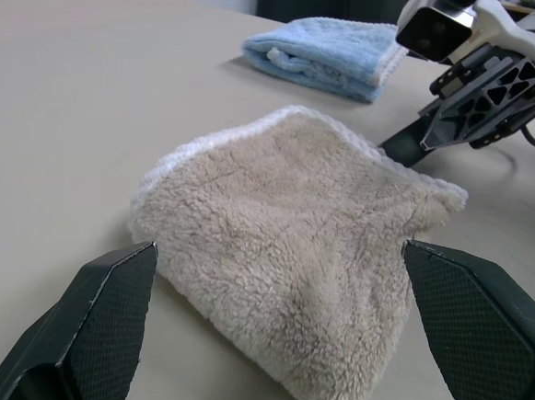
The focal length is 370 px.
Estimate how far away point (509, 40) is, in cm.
22.4
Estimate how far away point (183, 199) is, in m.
0.141
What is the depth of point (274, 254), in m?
0.137
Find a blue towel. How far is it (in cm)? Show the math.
Position in the image: (343, 57)
Edge pixels: (242, 48), (396, 65)
Span in the image = √((396 − 242)² + (65 − 48)²) = 155 px
True span ≈ 16.7 cm
Distance = focal length × true span ÷ span in the image = 370 × 16.7 ÷ 155 = 39.9 cm
